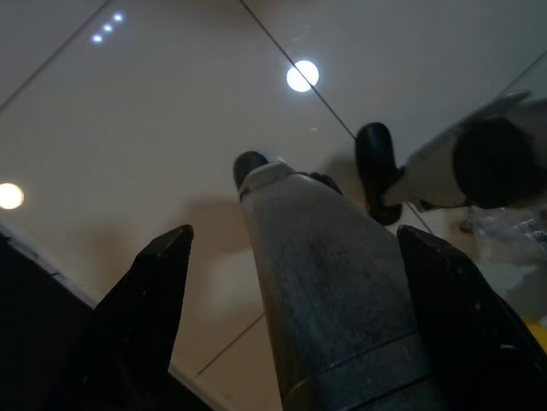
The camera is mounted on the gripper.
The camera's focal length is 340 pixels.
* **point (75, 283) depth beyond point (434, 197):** 9 inches
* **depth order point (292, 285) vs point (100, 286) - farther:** point (100, 286)
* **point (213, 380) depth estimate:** 26 inches
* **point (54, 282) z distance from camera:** 23 inches
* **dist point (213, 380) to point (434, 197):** 21 inches
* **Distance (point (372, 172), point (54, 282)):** 23 inches
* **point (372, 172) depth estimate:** 24 inches
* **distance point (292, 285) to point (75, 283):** 24 inches
